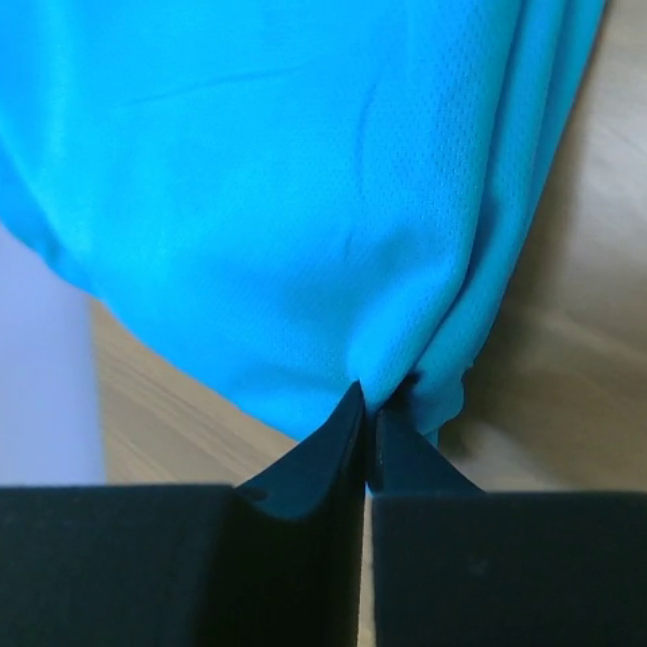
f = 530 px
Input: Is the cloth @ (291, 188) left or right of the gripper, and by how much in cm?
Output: Left 2.3 cm
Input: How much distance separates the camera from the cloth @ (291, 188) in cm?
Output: 15.1 cm
